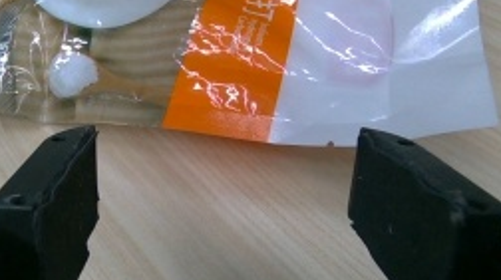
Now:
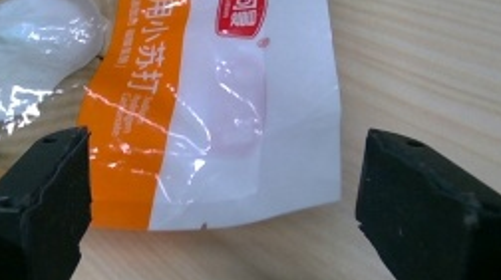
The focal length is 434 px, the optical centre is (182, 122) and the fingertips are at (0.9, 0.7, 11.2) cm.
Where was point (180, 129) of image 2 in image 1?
[300, 55]
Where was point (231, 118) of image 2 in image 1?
[355, 51]
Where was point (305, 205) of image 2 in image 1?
[450, 130]
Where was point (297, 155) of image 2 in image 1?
[434, 87]
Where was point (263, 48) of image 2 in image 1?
out of view
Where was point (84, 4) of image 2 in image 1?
out of view
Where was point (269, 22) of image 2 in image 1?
out of view
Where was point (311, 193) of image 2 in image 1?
[454, 121]
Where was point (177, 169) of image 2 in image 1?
[298, 91]
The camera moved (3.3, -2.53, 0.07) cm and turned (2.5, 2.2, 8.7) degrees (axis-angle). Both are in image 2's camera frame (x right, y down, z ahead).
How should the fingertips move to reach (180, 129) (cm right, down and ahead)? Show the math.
Match in image 1: (300, 55)
Lens distortion: small
With the camera's turn undone = (300, 55) rotated by (-2.5, -2.2, -8.7) degrees = (272, 59)
Disparity in x = 272 - 180 = 92 px
Pixels from centre = 272 - 182 = 90 px
Depth = (focal length · move right - pixels from centre · move ahead) / disparity = (434 · 3.3 - 90 · 0.07) / 92 = (1432.2 - 6.3) / 92 = 1425.9 / 92 = 15.5 cm
Right of the camera = (x - centre x) · depth / focal length = (180 - 182) · 15.5 / 434 = -0.1 cm
Down from the camera = (y - centre y) · depth / focal length = (129 - 122) · 15.5 / 434 = 0.2 cm
Offset = (right, down, depth) - fingertips = (-0.1, 0.2, 15.5) - (0.9, 0.7, 11.2) = (-1.0, -0.5, 4.3) cm
Between the fingers? no
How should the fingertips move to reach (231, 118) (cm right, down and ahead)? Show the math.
Match in image 1: (355, 51)
Lens distortion: small
With the camera's turn undone = (355, 51) rotated by (-2.5, -2.2, -8.7) degrees = (324, 48)
Disparity in x = 324 - 231 = 93 px
Pixels from centre = 324 - 182 = 142 px
Depth = (focal length · move right - pixels from centre · move ahead) / disparity = (434 · 3.3 - 142 · 0.07) / 93 = (1432.2 - 9.94) / 93 = 1422.26 / 93 = 15.3 cm
Right of the camera = (x - centre x) · depth / focal length = (231 - 182) · 15.3 / 434 = 1.7 cm
Down from the camera = (y - centre y) · depth / focal length = (118 - 122) · 15.3 / 434 = -0.1 cm
Offset = (right, down, depth) - fingertips = (1.7, -0.1, 15.3) - (0.9, 0.7, 11.2) = (0.8, -0.8, 4.1) cm
Between the fingers? no
